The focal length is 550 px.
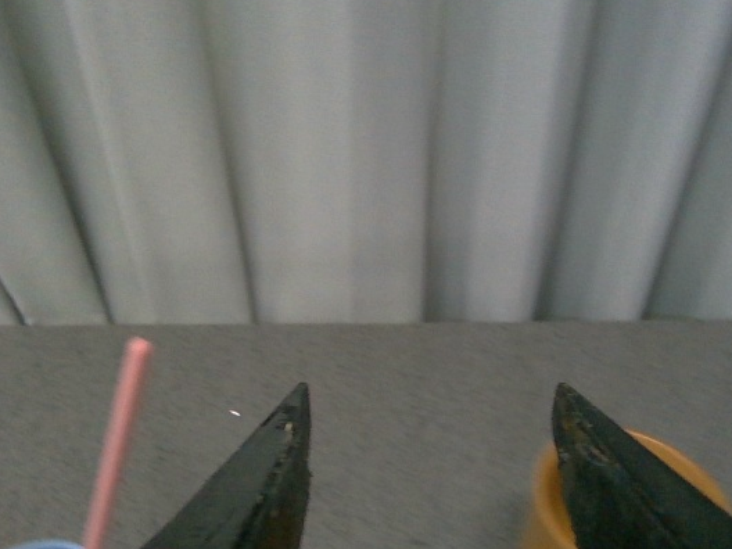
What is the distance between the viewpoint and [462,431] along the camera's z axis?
1.441 feet

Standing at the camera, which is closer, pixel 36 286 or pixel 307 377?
pixel 307 377

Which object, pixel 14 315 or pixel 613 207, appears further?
pixel 14 315

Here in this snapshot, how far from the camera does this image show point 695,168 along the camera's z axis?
52.6cm

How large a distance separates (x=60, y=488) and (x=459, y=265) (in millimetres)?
390

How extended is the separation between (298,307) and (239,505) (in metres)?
0.496

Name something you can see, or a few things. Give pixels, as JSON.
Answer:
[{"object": "holder", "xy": [549, 534]}, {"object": "chopstick", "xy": [114, 465]}]

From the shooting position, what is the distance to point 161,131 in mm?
437

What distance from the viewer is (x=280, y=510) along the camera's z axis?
7.8 centimetres

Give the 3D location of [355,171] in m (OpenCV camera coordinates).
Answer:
(-0.008, -0.086, 0.458)

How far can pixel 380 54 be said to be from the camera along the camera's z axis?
410 millimetres

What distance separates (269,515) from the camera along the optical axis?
7.2 cm

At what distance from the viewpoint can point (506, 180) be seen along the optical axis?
48.1cm

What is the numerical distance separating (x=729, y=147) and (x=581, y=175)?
0.441 feet

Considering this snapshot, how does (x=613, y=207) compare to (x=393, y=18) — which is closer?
(x=393, y=18)

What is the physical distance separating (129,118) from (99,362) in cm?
23.3

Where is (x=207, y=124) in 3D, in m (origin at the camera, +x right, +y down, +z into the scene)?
(-0.128, -0.122, 0.448)

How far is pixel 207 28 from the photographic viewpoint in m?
0.426
